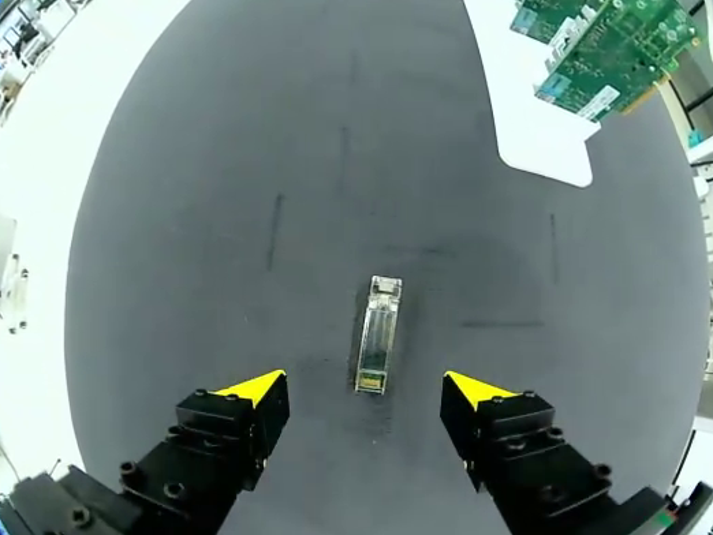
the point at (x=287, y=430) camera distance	130 mm
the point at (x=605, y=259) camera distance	145 mm
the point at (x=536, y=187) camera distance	151 mm
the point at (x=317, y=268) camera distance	143 mm
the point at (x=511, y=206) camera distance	149 mm
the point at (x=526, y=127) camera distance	152 mm
